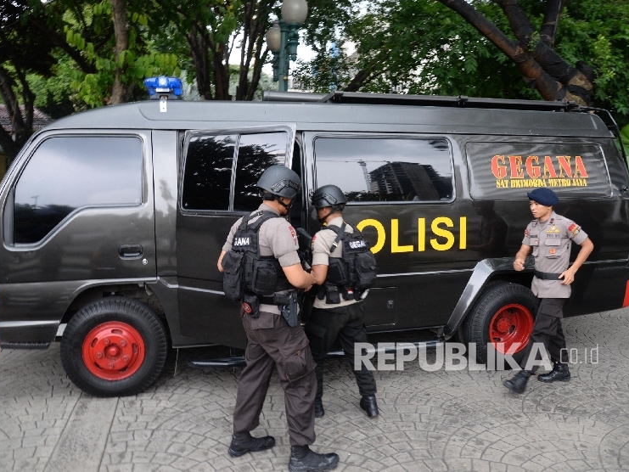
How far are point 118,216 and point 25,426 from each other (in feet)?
5.14

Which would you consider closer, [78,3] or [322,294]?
[322,294]

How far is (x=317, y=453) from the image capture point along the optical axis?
11.6 ft

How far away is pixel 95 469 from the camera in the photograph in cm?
348

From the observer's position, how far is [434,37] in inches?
386

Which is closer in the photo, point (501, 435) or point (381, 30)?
point (501, 435)

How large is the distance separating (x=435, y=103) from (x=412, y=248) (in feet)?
4.49

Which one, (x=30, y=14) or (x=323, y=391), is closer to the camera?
(x=323, y=391)

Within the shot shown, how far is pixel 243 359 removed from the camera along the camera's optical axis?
446cm

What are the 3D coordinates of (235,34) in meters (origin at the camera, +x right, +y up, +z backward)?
(-1.92, 4.91, -14.32)

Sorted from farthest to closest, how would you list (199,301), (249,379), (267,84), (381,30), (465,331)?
(267,84), (381,30), (465,331), (199,301), (249,379)

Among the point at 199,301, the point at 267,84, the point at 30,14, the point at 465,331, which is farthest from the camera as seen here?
the point at 267,84

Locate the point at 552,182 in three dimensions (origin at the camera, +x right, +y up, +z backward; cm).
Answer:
(211, 47, -527)

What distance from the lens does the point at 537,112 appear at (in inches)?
209

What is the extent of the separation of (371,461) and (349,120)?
252 centimetres

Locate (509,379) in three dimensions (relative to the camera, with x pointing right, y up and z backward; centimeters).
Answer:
(157, -115, -476)

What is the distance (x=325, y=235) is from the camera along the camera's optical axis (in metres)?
3.83

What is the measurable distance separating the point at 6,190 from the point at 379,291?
2.86 meters

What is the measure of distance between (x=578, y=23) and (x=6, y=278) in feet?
31.0

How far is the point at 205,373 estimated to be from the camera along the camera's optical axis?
16.5ft

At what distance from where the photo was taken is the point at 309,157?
454 centimetres

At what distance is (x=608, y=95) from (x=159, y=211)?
861 cm

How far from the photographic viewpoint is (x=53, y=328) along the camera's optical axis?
167 inches
